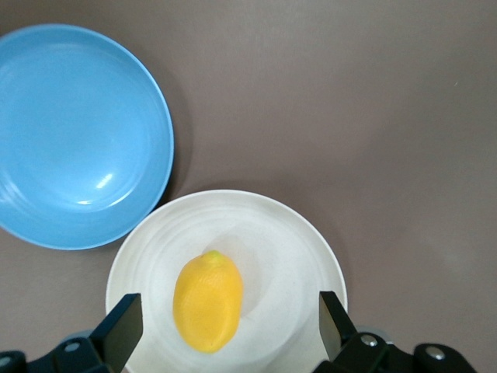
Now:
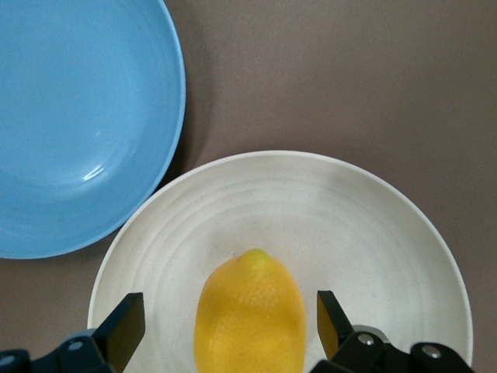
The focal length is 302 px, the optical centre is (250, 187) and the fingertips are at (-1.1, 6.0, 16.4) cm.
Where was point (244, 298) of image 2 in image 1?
[202, 279]
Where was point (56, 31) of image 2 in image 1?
[86, 98]
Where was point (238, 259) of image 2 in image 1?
[201, 256]
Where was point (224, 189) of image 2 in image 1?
[197, 209]
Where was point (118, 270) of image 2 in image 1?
[126, 259]
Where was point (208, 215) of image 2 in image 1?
[186, 225]
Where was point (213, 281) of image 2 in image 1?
[186, 269]
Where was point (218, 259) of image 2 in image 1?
[192, 254]
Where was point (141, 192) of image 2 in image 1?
[143, 209]
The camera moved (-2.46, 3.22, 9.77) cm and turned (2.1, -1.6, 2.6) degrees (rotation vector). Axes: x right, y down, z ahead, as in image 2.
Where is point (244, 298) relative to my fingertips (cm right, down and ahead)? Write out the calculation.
Match in image 1: (202, 279)
Lens distortion: small, but the point shifts too little to triangulate reliably
Estimated depth: about 14.2 cm
Right of the camera = (x - centre x) * depth / focal length = (244 - 250) * 14.2 / 302 = -0.3 cm
Down from the camera = (y - centre y) * depth / focal length = (298 - 187) * 14.2 / 302 = 5.2 cm
From the fingertips = (right, down, depth) - fingertips = (-0.3, 5.2, 14.2) - (-1.1, 6.0, 16.4) = (0.8, -0.8, -2.2) cm
Is that point where the fingertips would close? yes
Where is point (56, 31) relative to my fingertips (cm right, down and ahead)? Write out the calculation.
Match in image 1: (86, 98)
Lens distortion: small
Without the rotation = (86, 98) rotated by (-2.1, 1.6, -2.6) degrees = (95, 118)
Parallax in y = 118 - 31 = 87 px
Pixels from centre = 118 - 187 = -69 px
Depth = (focal length * move down - pixels from centre * move ahead) / parallax = (302 * 3.22 - (-69) * 9.77) / 87 = (972.44 - (-674.13)) / 87 = 1646.57 / 87 = 18.9 cm
Right of the camera: about -12.3 cm
Down from the camera: about -9.9 cm
From the fingertips = (right, down, depth) - fingertips = (-12.3, -9.9, 18.9) - (-1.1, 6.0, 16.4) = (-11.2, -15.9, 2.5) cm
Is that point where the fingertips would close? no
